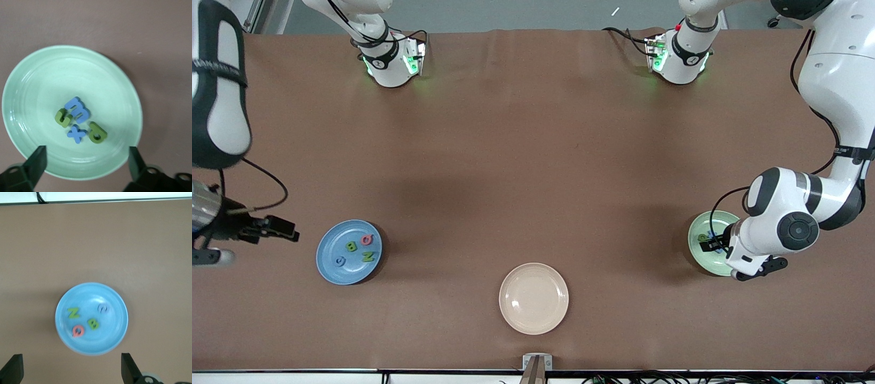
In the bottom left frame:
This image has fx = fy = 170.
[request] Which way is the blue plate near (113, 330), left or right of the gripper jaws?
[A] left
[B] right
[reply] B
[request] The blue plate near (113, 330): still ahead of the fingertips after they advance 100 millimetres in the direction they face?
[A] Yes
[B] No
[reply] A
